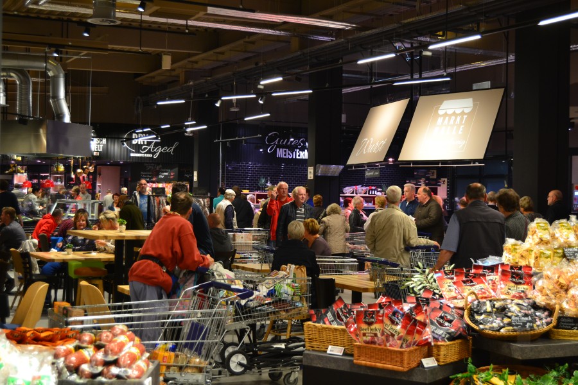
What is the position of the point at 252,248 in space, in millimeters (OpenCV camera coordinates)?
(-598, 900, 11156)

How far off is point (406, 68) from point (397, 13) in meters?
6.27

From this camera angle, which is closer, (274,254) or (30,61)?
(274,254)

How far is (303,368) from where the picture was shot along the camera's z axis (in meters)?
3.74

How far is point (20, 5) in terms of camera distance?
44.0 ft

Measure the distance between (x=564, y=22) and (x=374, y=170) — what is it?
40.5 feet

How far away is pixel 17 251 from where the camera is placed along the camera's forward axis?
9531 millimetres

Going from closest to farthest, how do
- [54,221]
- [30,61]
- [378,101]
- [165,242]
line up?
[165,242] → [54,221] → [30,61] → [378,101]

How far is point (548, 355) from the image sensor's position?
3.47 m

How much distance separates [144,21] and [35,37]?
2.34m

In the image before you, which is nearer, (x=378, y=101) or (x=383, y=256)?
(x=383, y=256)

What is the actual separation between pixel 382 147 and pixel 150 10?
4.96 m

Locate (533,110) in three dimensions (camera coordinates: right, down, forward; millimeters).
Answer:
(3685, -1244, 10383)

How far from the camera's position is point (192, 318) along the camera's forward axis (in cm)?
400

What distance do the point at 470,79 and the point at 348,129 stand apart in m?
5.88

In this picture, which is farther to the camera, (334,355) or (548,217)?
(548,217)

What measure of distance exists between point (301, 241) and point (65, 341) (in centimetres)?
417

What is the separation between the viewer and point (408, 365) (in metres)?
3.40

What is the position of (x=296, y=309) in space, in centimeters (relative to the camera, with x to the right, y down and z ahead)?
(7, 104, 610)

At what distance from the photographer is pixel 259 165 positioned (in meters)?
25.3

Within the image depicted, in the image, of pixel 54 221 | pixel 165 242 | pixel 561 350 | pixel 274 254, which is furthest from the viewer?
pixel 54 221

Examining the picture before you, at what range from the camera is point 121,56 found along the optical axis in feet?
66.7

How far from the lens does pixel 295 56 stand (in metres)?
15.6
